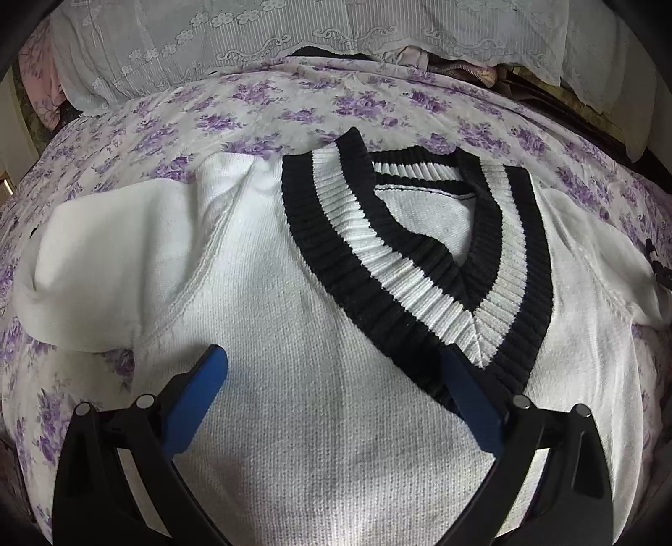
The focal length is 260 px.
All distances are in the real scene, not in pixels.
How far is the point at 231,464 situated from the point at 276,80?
45.5 centimetres

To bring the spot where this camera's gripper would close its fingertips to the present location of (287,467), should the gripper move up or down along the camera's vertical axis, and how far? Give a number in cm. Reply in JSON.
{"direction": "down", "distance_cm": 4.3}

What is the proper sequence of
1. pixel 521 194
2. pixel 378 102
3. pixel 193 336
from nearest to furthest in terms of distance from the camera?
pixel 193 336, pixel 521 194, pixel 378 102

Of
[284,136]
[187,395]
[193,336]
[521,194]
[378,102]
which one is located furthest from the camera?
[378,102]

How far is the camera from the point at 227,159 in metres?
0.169

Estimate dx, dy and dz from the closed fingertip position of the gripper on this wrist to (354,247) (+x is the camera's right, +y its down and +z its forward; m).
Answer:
(0.012, -0.050, 0.009)

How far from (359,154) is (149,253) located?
167mm

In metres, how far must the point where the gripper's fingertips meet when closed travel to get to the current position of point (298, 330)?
0.022

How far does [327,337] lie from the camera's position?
0.113 metres

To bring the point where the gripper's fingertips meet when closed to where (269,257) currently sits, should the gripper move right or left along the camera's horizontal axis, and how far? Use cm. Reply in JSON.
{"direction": "left", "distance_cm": 3.6}

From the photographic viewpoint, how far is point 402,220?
165mm

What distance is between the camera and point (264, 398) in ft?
0.328

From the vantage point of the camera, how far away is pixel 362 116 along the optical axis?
26.7 centimetres

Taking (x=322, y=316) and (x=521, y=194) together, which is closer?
(x=322, y=316)

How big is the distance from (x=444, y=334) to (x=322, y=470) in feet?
0.266

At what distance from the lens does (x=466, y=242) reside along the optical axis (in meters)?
0.154

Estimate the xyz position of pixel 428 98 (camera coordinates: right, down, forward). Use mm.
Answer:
(130, -244, 276)

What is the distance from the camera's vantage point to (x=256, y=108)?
272 millimetres

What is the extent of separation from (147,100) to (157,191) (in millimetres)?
458

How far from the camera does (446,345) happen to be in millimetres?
106

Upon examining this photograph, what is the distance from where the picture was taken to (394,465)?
81mm

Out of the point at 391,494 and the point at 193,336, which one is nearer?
the point at 391,494

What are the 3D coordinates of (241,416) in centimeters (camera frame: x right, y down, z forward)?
(-4.0, 6.1, 9.5)

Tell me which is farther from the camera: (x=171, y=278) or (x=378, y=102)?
(x=378, y=102)

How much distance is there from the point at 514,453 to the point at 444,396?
0.054 meters

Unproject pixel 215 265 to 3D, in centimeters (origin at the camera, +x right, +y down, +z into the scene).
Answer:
(-6.3, -0.6, 12.9)

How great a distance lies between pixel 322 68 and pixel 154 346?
1.487 feet
